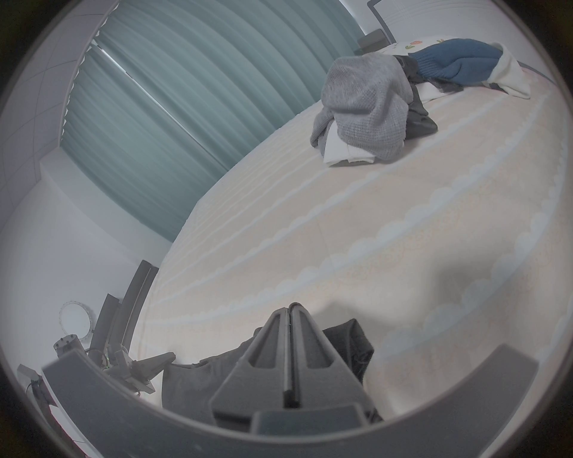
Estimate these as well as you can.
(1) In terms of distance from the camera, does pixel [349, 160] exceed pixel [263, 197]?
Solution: No.
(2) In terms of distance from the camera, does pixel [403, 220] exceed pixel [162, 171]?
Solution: No.
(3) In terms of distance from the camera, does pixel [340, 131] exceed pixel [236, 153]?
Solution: No.
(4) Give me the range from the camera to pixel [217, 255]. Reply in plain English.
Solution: Somewhere near 300mm.
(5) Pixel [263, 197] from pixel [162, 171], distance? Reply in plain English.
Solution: ~1698mm
